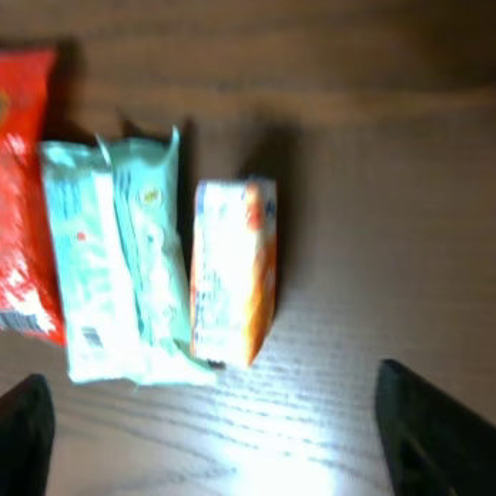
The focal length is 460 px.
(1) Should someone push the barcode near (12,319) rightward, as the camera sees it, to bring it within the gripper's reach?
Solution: yes
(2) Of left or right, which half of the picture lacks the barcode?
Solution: right
